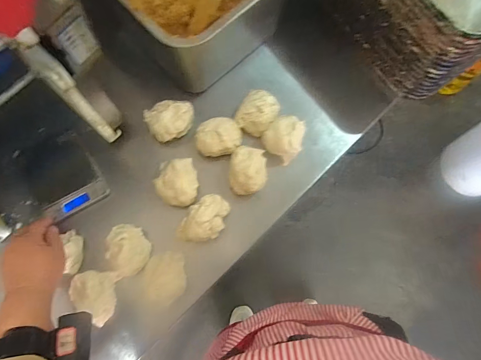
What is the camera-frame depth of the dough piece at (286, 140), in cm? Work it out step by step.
Opposite edges: (298, 118), (270, 154)
True size across the view ≈ 7.4 cm
Size in pixels = √((298 - 270)² + (154 - 118)²) = 46 px
Focal length ≈ 310 px
Depth = focal length · true size / size in pixels = 310 · 7.4 / 46 = 49.9 cm
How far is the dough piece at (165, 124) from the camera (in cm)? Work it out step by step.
Opposite edges: (143, 117), (194, 117)
True size across the view ≈ 8.3 cm
Size in pixels = 194 - 143 = 51 px
Depth = focal length · true size / size in pixels = 310 · 8.3 / 51 = 50.5 cm
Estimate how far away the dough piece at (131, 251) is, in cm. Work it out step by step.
Opposite edges: (128, 224), (128, 277)
True size across the view ≈ 7.9 cm
Size in pixels = 277 - 224 = 53 px
Depth = focal length · true size / size in pixels = 310 · 7.9 / 53 = 46.2 cm
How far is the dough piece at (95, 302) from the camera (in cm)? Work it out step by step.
Opposite edges: (95, 270), (95, 326)
True size across the view ≈ 8.1 cm
Size in pixels = 326 - 270 = 56 px
Depth = focal length · true size / size in pixels = 310 · 8.1 / 56 = 44.8 cm
